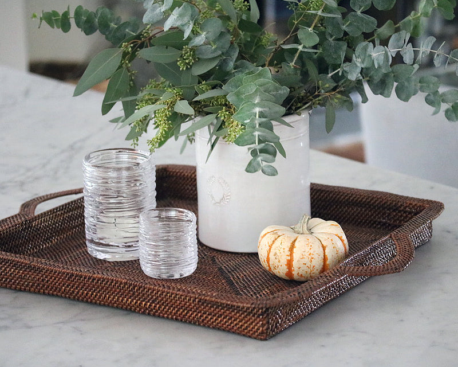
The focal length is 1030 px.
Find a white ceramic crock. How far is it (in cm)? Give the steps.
Location: (251, 191)
Edges: (199, 233), (308, 141)
Apparent size = √((308 − 199)² + (233 − 141)²) = 143 px
True size ≈ 17.8 cm
Distance from the camera = focal length × true size ÷ apparent size = 1030 × 17.8 ÷ 143 = 128.2 cm
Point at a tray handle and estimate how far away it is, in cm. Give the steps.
Location: (389, 266)
Edges: (343, 273), (414, 248)
Apparent size = √((414 − 343)² + (273 − 248)²) = 75 px
True size ≈ 8.6 cm
Distance from the camera = focal length × true size ÷ apparent size = 1030 × 8.6 ÷ 75 = 118.1 cm
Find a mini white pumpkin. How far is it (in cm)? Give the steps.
Location: (302, 248)
Edges: (259, 256), (347, 241)
Apparent size = √((347 − 259)² + (256 − 241)²) = 89 px
True size ≈ 10.4 cm
Distance from the camera = focal length × true size ÷ apparent size = 1030 × 10.4 ÷ 89 = 120.4 cm
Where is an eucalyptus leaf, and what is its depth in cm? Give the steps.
Location: (99, 69)
Edges: (73, 95), (120, 49)
Apparent size = √((120 − 73)² + (95 − 49)²) = 66 px
True size ≈ 8.0 cm
Distance from the camera = focal length × true size ÷ apparent size = 1030 × 8.0 ÷ 66 = 124.8 cm
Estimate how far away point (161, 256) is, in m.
1.203
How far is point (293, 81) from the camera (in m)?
1.222
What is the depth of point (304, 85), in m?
1.262
